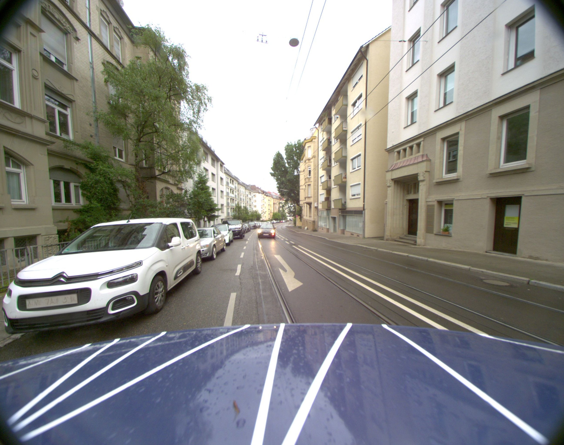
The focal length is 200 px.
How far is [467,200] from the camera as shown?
28.7 ft

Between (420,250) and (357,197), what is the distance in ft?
29.2

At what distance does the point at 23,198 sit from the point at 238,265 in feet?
26.5

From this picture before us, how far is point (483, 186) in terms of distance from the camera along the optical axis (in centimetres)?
827

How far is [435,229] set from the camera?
10328mm

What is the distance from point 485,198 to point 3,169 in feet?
57.9

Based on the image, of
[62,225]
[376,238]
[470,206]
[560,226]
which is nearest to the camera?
[560,226]

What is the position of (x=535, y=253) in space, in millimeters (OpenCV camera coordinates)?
(8547, 979, 6707)

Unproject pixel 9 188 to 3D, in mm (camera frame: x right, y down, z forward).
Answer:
(-9562, -1259, 6929)

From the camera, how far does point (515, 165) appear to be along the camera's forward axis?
27.3 ft

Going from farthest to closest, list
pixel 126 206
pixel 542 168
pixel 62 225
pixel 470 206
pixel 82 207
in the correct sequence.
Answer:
pixel 126 206 → pixel 82 207 → pixel 62 225 → pixel 470 206 → pixel 542 168

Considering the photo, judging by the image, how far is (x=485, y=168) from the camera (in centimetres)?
814

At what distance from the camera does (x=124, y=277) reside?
9.74ft

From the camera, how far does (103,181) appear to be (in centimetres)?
986

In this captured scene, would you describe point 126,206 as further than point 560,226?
Yes

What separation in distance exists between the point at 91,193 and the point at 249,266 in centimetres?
1058

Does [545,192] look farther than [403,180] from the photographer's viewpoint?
No

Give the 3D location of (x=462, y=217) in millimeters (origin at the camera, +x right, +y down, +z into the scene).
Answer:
(8167, -342, 9002)

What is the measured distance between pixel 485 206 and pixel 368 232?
9.25m

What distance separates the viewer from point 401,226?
13358 millimetres

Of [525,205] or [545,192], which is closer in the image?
[545,192]

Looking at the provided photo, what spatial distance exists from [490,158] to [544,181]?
1917 millimetres

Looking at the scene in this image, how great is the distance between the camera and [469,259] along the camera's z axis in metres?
7.67
